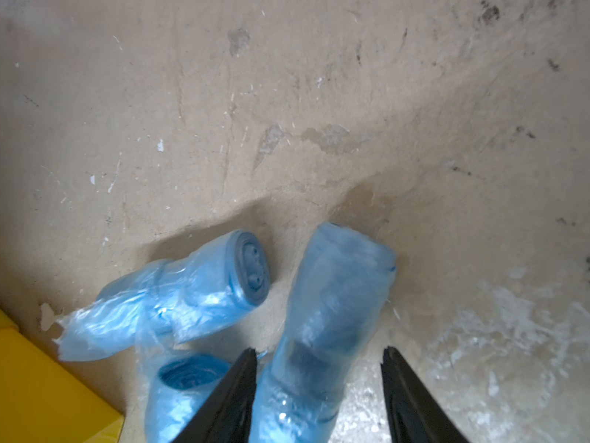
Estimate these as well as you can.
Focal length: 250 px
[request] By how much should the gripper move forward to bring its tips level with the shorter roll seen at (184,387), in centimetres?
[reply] About 1.2 cm.
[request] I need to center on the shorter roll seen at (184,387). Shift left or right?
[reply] Left.
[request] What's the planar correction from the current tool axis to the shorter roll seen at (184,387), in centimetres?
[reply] Left by 6.7 cm, down by 3.6 cm.
